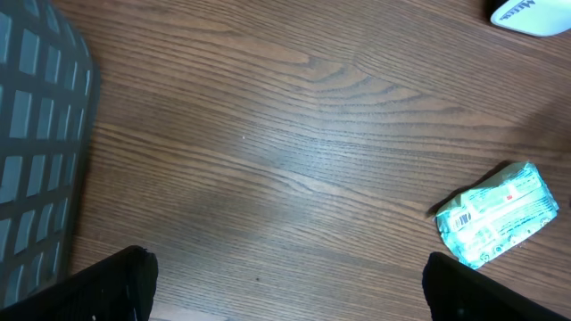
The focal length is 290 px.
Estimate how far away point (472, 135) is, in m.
0.33
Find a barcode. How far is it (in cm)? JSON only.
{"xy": [462, 219], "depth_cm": 32.2}
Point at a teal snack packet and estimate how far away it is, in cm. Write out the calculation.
Pixel: (494, 214)
Endpoints: (446, 244), (546, 185)
Apparent span = sqrt((546 - 446)^2 + (244 - 185)^2) = 116 px
True span: about 13.1 cm
Depth = focal length * true span / apparent span = 290 * 13.1 / 116 = 32.8 cm
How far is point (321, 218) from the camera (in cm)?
30.9
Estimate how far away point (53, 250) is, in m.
0.23
